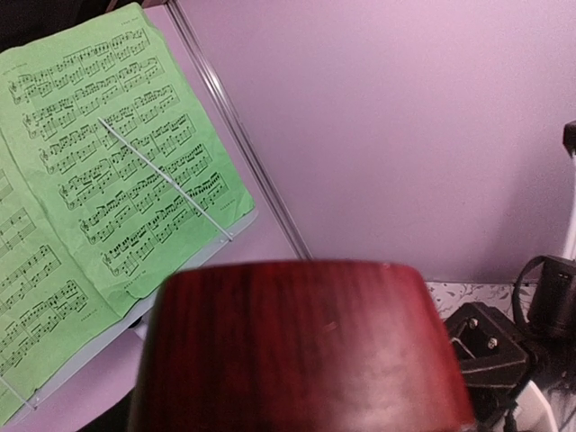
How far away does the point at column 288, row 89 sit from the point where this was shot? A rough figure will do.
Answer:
~688 mm.
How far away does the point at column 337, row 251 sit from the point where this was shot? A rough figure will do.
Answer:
~920 mm.
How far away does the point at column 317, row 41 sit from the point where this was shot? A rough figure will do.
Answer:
~575 mm.
